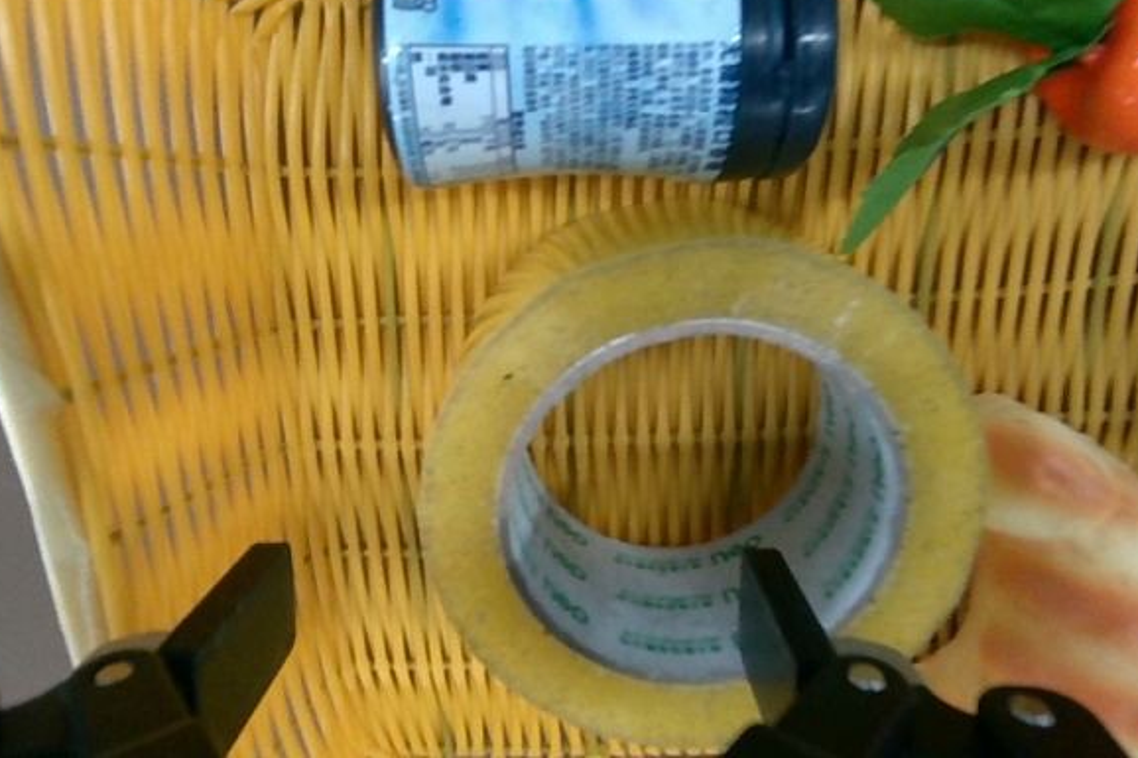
Would the claim 'the tape sits to the left of the croissant toy from the camera's view' be a mistake?
1: no
2: yes
1: no

If a person has spotted the croissant toy, is looking leftward in the picture the right advice for finding the tape?
1: yes
2: no
1: yes

